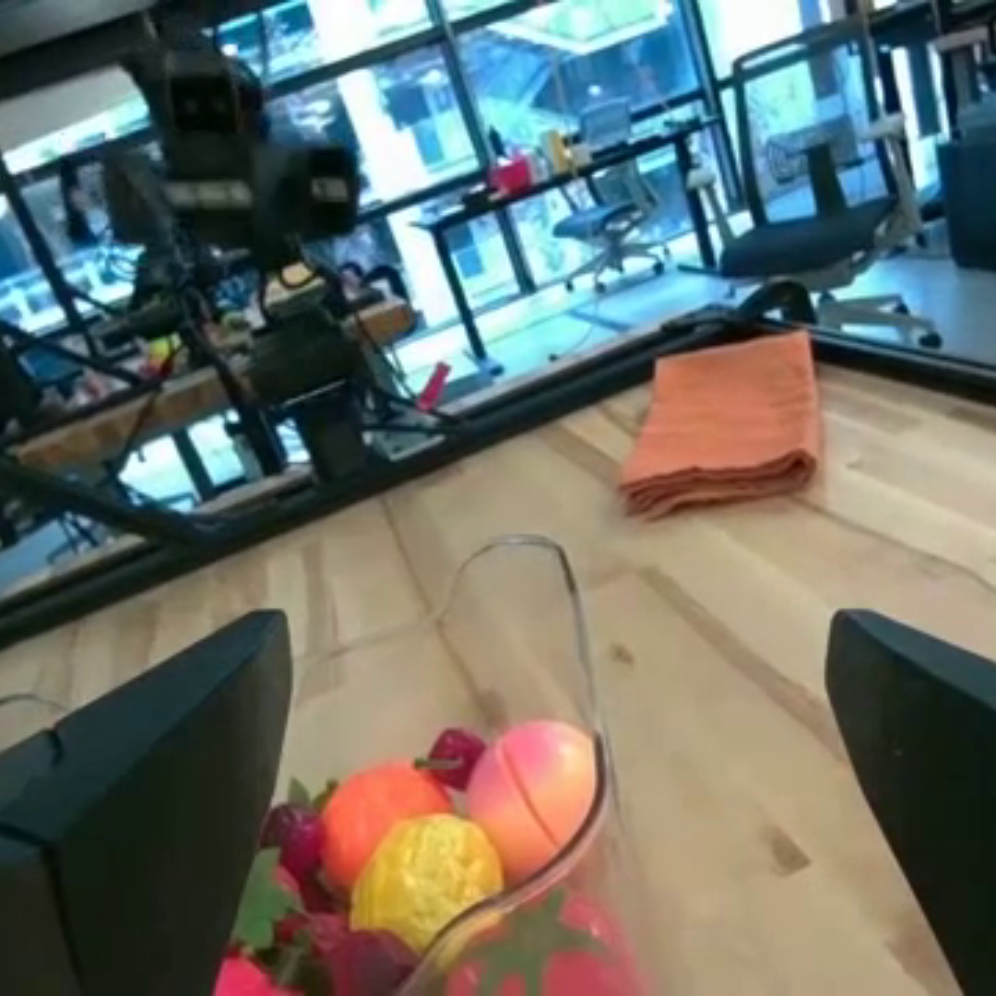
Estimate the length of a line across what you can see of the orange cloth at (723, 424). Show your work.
Physical size ~ 12.2 cm
Opposite edges: (636, 441), (818, 406)
Size in pixels = sqrt((818 - 636)**2 + (441 - 406)**2) = 185 px
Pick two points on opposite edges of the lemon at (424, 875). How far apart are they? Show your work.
Physical size ~ 4.8 cm
Opposite edges: (355, 929), (482, 831)
Size in pixels = sqrt((482 - 355)**2 + (929 - 831)**2) = 160 px
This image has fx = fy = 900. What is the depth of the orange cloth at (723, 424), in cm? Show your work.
Distance from the camera = focal length * physical size / size in pixels = 900 * 12.2 / 185 = 59.4 cm
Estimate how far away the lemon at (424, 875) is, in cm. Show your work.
Distance from the camera = focal length * physical size / size in pixels = 900 * 4.8 / 160 = 27.0 cm
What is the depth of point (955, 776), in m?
0.084
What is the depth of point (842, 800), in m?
0.306
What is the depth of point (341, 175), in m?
0.577
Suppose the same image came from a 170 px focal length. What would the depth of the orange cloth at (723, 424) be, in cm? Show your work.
Distance from the camera = focal length * physical size / size in pixels = 170 * 12.2 / 185 = 11.2 cm
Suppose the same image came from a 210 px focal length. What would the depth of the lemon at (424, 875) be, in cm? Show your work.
Distance from the camera = focal length * physical size / size in pixels = 210 * 4.8 / 160 = 6.3 cm
